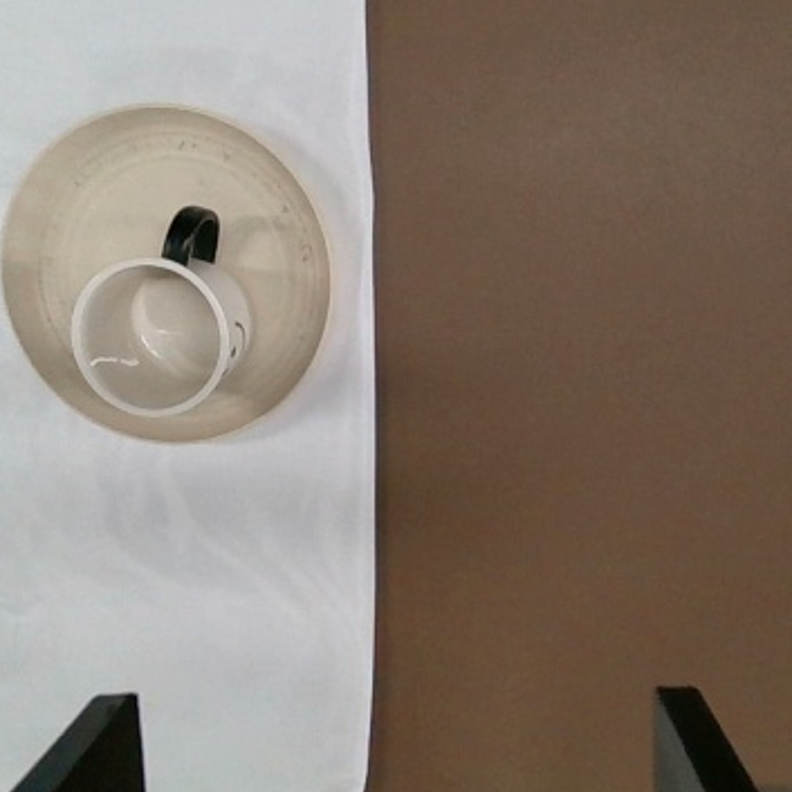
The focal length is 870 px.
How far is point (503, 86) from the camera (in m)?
0.575
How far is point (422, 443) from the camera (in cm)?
62.0
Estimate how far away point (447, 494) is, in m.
0.626
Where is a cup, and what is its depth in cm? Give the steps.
Position in the image: (160, 324)
Opposite edges: (90, 382), (232, 276)
Apparent span = √((232 - 90)² + (382 - 276)²) = 177 px
Real span ≈ 11.1 cm
Depth = focal length · real span / apparent span = 870 · 11.1 / 177 = 54.6 cm
